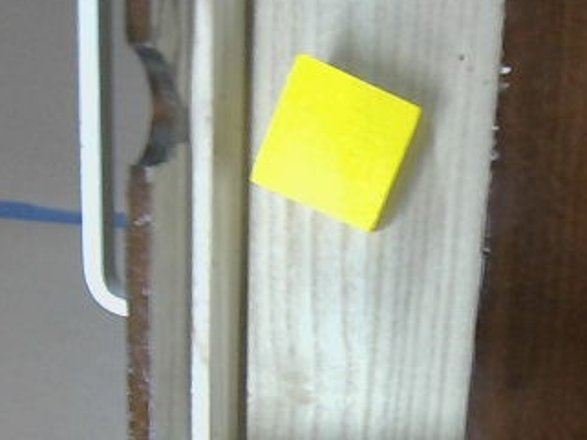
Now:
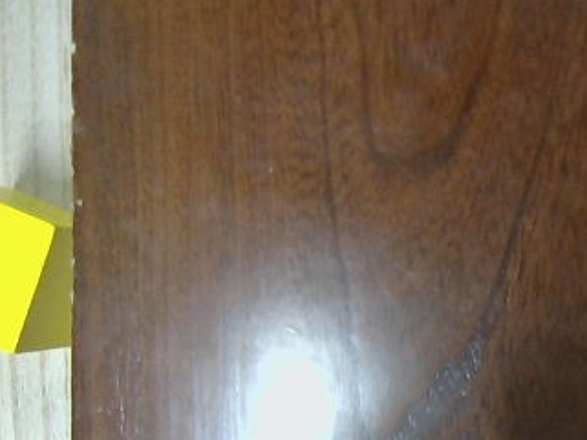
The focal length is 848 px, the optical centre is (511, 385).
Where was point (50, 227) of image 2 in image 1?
[416, 109]
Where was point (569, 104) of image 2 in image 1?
out of view
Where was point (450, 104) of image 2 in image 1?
out of view
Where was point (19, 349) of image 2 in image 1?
[374, 227]
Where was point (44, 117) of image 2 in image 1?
out of view
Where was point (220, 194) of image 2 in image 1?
out of view
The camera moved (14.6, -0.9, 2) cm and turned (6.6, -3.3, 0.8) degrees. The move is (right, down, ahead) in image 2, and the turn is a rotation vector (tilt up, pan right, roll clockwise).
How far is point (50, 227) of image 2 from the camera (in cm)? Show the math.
Same point in image 1: (416, 109)
Lens distortion: small
Corrected for the turn = (416, 109) rotated by (-6.6, 3.3, -0.8) degrees = (464, 216)
Shift in x = 464 - 50 = 414 px
Pixels from centre = 464 - 511 = -47 px
Depth = (focal length * move right - pixels from centre * move ahead) / shift = (848 * 14.6 - (-47) * 2) / 414 = (12380.8 - (-94)) / 414 = 12474.8 / 414 = 30.1 cm
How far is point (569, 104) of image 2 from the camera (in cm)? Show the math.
Same point in image 1: out of view, so can't triangulate
Depth by eye ~ 25.7 cm
